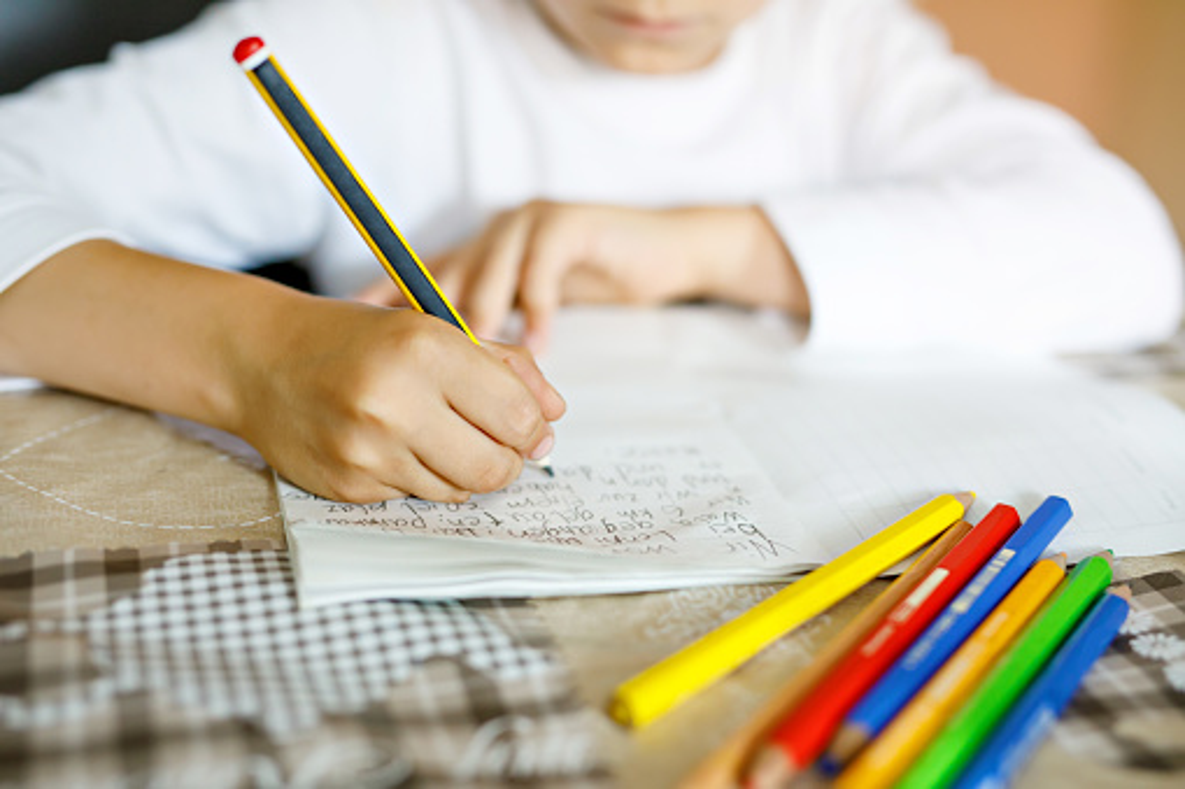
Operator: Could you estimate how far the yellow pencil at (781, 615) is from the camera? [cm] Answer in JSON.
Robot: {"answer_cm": 45.7}
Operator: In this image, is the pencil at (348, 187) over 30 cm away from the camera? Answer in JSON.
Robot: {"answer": true}
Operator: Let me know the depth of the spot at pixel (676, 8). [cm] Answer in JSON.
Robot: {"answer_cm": 70.8}
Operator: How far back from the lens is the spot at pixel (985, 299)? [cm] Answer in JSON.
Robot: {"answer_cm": 72.3}
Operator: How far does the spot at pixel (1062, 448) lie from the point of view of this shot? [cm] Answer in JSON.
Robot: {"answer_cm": 58.7}
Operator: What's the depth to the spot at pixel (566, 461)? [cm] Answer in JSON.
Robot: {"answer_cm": 56.3}
